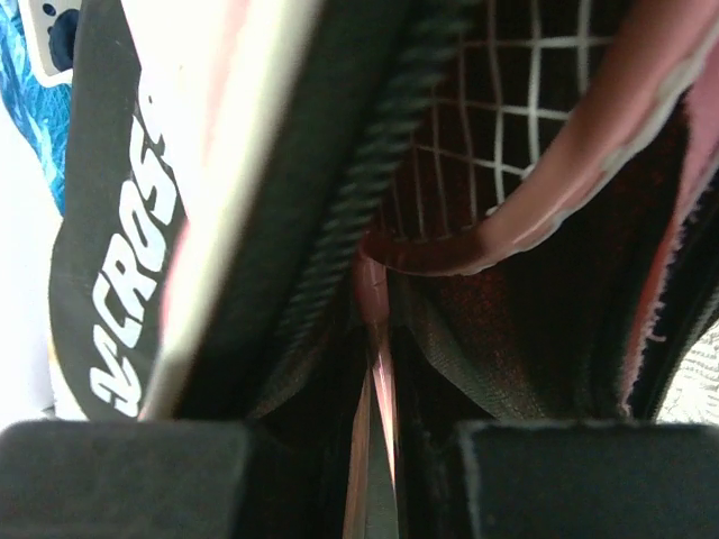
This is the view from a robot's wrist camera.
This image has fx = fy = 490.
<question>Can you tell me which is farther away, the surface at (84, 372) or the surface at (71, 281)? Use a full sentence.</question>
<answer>In terms of distance to the camera, between the surface at (84, 372) and the surface at (71, 281) the larger belongs to the surface at (84, 372).</answer>
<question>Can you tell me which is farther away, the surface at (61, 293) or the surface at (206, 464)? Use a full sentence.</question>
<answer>In terms of distance to the camera, between the surface at (61, 293) and the surface at (206, 464) the larger belongs to the surface at (61, 293).</answer>
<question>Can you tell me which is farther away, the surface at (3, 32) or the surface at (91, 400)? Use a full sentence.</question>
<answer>In terms of distance to the camera, between the surface at (3, 32) and the surface at (91, 400) the larger belongs to the surface at (91, 400).</answer>
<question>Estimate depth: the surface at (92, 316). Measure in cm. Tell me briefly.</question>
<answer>The depth at the surface at (92, 316) is 39.9 cm.</answer>
